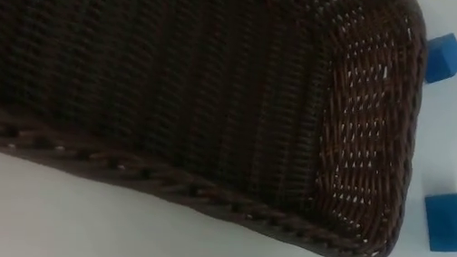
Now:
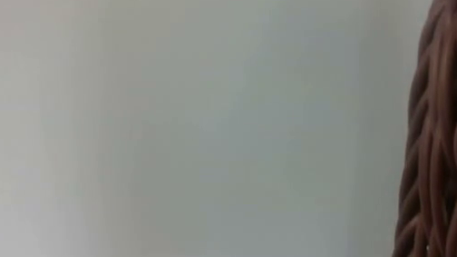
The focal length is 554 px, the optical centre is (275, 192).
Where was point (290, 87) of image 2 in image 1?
out of view
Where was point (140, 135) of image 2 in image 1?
out of view
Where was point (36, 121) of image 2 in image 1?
out of view
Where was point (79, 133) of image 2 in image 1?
out of view
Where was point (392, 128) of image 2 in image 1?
out of view
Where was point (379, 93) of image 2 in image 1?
out of view
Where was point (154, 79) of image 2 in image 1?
out of view
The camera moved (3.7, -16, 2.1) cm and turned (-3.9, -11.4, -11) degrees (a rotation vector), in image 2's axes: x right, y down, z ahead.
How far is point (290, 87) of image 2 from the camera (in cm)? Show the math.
Same point in image 1: out of view, so can't triangulate
Depth ≈ 31.8 cm
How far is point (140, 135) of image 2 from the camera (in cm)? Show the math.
Same point in image 1: out of view, so can't triangulate
Depth ≈ 27.9 cm
